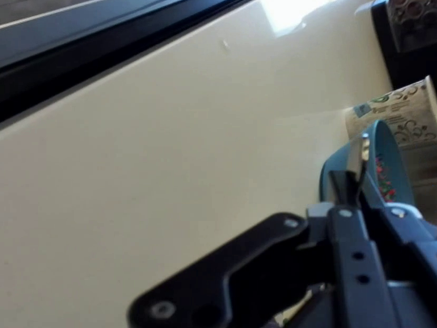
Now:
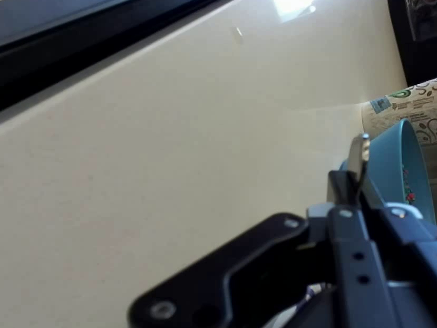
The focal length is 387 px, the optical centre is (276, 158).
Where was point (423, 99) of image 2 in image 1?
[400, 103]
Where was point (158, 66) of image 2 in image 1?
[161, 71]
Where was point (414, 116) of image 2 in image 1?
[392, 119]
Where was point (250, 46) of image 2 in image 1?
[238, 56]
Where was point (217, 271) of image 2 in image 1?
on the gripper
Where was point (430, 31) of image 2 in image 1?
[414, 43]
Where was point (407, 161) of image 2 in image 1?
[388, 160]
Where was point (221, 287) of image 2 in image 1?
on the gripper
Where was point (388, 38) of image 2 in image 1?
[373, 50]
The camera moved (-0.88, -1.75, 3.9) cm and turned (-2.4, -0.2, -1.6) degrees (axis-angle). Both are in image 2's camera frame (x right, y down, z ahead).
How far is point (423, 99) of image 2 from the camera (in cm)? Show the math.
In image 1: (400, 103)
Lens distortion: small
With the camera's turn undone = (400, 103) rotated by (2.4, 0.2, 1.6) degrees = (404, 90)
Shift in x = 404 - 423 = -19 px
Pixels from centre = 404 - 276 = 128 px
Depth = (focal length * move right - pixels from centre * move ahead) / shift = (387 * (-0.88) - 128 * 3.9) / (-19) = (-340.56 - 499.2) / (-19) = -839.76 / (-19) = 44.2 cm
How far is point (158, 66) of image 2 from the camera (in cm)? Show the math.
In image 1: (161, 71)
Lens distortion: small
With the camera's turn undone = (161, 71) rotated by (2.4, 0.2, 1.6) degrees = (164, 51)
Shift in y = 51 - 66 = -15 px
Pixels from centre = 51 - 158 = -107 px
Depth = (focal length * move down - pixels from centre * move ahead) / shift = (387 * (-1.75) - (-107) * 3.9) / (-15) = (-677.25 - (-417.3)) / (-15) = -259.95 / (-15) = 17.3 cm
